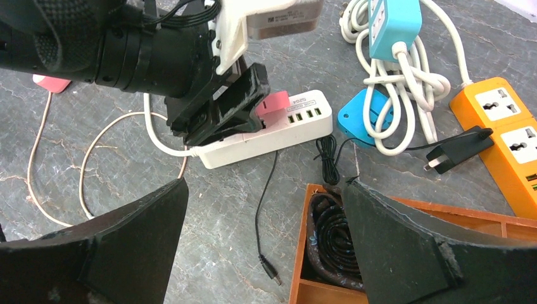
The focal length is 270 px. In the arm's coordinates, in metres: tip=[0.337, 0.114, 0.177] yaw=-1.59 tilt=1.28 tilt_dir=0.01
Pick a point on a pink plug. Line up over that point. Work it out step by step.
Pink plug: pixel (54, 85)
Going straight down, the gripper lands at: (280, 224)
Error right in the picture: about -0.326 m
Error up in the picture: about 0.202 m
Picture right, in the arm's axes = (cos(yaw), sin(yaw)) = (cos(-1.59), sin(-1.59)) = (-0.019, -1.000)
Picture up, in the arm's axes = (-sin(yaw), cos(yaw)) = (1.000, -0.019)
Move = error right * picture right + error up * picture up = -0.326 * (-0.019, -1.000) + 0.202 * (1.000, -0.019) = (0.208, 0.322) m
Target = tip + move = (0.337, 0.114) + (0.208, 0.322) = (0.545, 0.436) m
Length of the move = sqrt(0.208^2 + 0.322^2) = 0.383 m
Lined up to begin with (within 0.02 m)? 0.383 >= 0.02, so no
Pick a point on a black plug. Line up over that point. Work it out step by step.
Black plug: pixel (455, 151)
Going straight down, the gripper lands at: (280, 224)
Error right in the picture: about 0.180 m
Error up in the picture: about 0.063 m
Picture right, in the arm's axes = (cos(yaw), sin(yaw)) = (cos(-1.59), sin(-1.59)) = (-0.019, -1.000)
Picture up, in the arm's axes = (-sin(yaw), cos(yaw)) = (1.000, -0.019)
Move = error right * picture right + error up * picture up = 0.180 * (-0.019, -1.000) + 0.063 * (1.000, -0.019) = (0.060, -0.181) m
Target = tip + move = (0.337, 0.114) + (0.060, -0.181) = (0.397, -0.067) m
Length of the move = sqrt(0.060^2 + (-0.181)^2) = 0.191 m
Lined up to begin with (within 0.02 m)? 0.191 >= 0.02, so no
